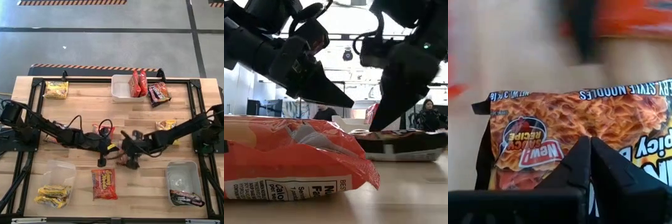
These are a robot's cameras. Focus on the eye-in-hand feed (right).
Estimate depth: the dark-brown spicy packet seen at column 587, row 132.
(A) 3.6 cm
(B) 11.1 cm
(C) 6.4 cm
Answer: (B) 11.1 cm
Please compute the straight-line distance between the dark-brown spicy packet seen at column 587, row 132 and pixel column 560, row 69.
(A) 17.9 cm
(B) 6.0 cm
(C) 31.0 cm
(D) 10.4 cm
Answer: (B) 6.0 cm
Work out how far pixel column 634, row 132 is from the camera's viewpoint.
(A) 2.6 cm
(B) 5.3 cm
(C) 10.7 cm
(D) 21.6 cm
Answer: (C) 10.7 cm
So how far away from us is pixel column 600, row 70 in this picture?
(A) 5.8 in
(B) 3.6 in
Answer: (A) 5.8 in
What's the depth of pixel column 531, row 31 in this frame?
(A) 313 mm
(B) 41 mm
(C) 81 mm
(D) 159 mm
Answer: (D) 159 mm
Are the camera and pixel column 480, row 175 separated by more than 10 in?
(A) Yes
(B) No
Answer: (B) No
